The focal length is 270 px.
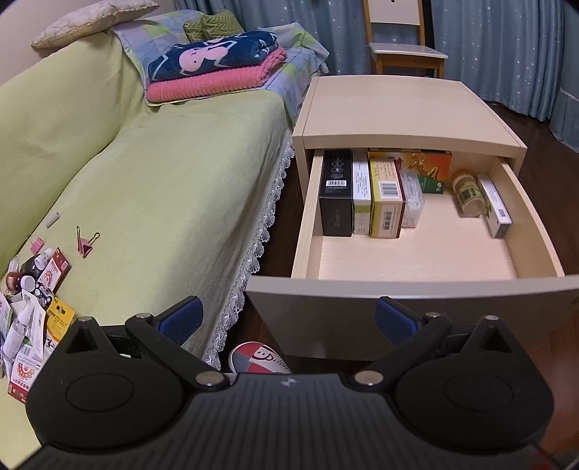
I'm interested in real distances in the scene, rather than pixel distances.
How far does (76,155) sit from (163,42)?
60.3 centimetres

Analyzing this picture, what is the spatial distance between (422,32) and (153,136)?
1526mm

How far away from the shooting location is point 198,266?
401 mm

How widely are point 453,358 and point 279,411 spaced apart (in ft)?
0.164

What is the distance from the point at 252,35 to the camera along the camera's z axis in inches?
28.97

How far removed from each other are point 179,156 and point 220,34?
889 mm

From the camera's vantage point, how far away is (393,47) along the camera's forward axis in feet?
3.465

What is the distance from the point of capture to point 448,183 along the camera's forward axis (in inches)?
16.09

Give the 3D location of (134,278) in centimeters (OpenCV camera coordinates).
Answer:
(-21.5, 4.7, 32.5)

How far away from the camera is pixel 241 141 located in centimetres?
55.3

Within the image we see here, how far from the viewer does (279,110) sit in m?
0.757

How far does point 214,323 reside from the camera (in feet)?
1.432

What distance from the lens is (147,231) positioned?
381 mm

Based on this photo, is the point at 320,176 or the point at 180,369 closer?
the point at 180,369

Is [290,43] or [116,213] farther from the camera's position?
[290,43]

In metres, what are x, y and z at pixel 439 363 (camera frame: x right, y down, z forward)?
(0.041, 0.033, 0.061)

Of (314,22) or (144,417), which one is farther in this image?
(314,22)
